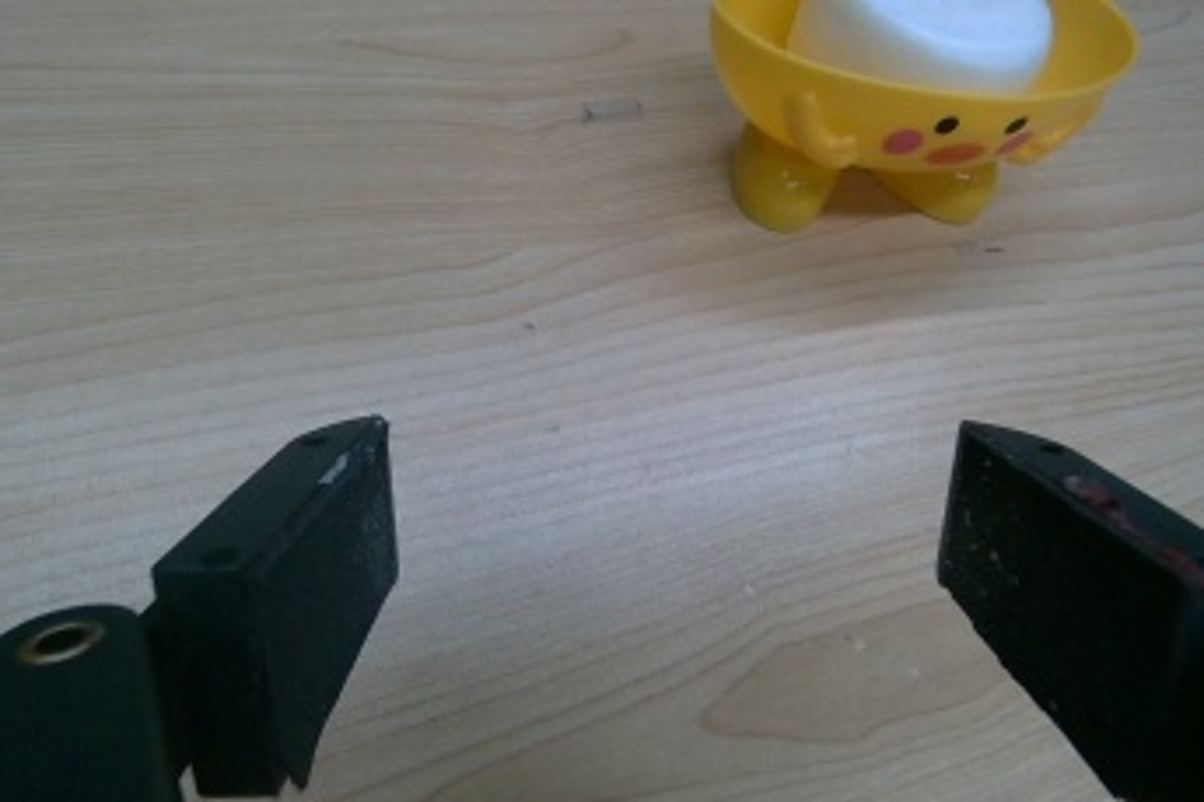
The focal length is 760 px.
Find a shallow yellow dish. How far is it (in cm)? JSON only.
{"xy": [834, 117], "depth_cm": 19.0}
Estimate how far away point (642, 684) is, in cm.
15.8
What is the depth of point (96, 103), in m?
0.213
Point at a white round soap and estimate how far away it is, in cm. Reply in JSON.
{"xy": [967, 43], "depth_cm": 18.5}
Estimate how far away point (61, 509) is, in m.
0.156
